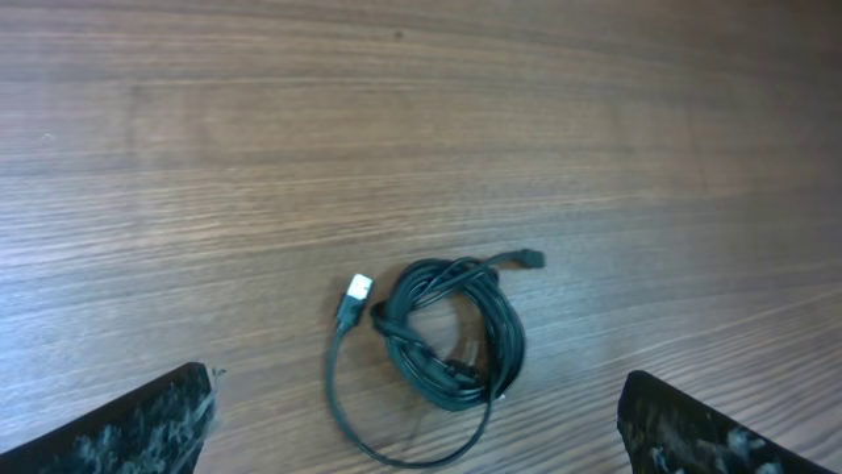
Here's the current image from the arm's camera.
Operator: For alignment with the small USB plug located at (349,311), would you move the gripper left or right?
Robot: Left.
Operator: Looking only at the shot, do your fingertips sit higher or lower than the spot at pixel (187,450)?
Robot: Higher.
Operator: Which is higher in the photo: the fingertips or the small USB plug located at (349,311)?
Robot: The small USB plug located at (349,311).
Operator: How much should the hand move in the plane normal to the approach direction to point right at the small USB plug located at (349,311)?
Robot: Left 4.2 cm, down 7.5 cm.
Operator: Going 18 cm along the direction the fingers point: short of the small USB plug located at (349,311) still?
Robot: No.
